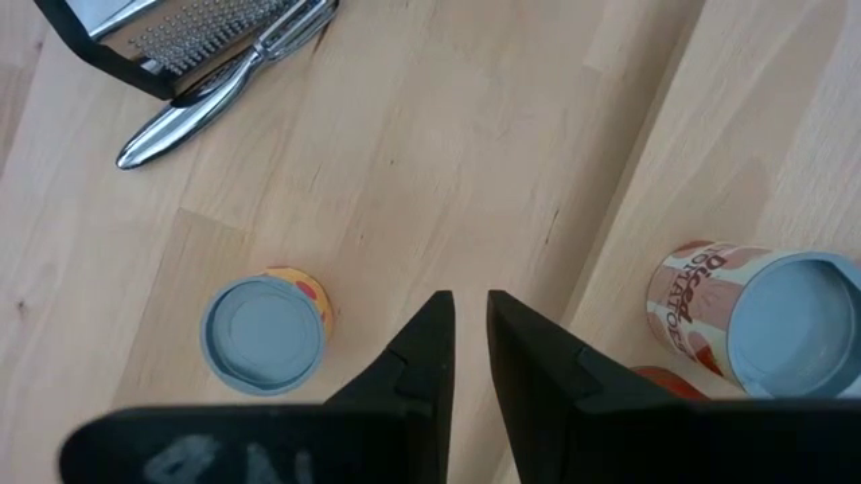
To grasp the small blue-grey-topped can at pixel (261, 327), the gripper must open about 63 mm.
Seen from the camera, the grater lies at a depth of 209 mm.
